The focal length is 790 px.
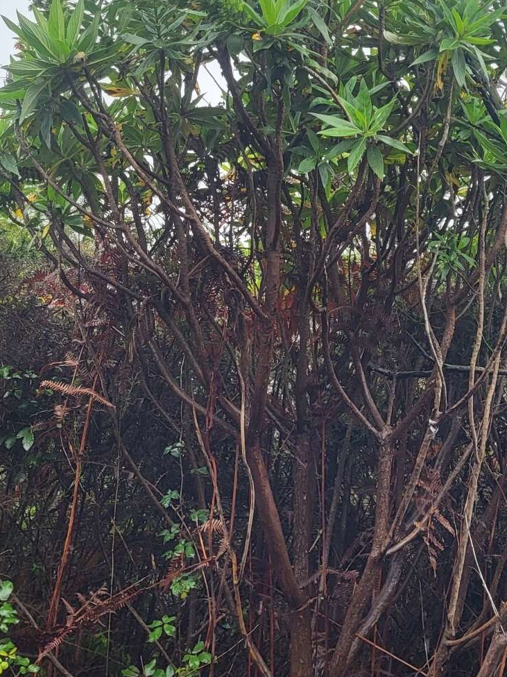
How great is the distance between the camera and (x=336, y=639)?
285 cm

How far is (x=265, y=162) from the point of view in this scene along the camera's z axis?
265cm

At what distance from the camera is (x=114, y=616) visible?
10.6 ft

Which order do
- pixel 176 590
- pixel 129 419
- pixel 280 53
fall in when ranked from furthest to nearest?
pixel 129 419 → pixel 176 590 → pixel 280 53

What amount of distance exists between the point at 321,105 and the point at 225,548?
1.43 meters

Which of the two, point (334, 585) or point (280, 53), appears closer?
point (280, 53)

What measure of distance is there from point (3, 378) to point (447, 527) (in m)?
2.03

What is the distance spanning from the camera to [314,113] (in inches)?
92.2

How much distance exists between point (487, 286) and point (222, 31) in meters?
1.31

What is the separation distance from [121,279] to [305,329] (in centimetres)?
74

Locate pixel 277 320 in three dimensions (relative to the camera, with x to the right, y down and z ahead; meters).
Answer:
(0.08, -0.07, 2.71)

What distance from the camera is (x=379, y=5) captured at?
242 centimetres

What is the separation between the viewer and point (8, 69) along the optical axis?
246 cm

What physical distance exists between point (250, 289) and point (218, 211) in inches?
12.3

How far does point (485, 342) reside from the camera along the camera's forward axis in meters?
2.96

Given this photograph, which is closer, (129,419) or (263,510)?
(263,510)

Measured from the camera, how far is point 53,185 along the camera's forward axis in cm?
265

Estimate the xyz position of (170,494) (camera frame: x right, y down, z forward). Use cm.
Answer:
(-30, 57, 306)

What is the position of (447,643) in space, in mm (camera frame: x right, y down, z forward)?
(587, 904, 2422)

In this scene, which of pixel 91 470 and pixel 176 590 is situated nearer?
pixel 176 590

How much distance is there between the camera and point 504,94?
2.81m

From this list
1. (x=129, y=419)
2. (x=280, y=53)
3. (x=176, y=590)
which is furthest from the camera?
(x=129, y=419)

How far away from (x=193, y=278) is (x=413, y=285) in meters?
0.79
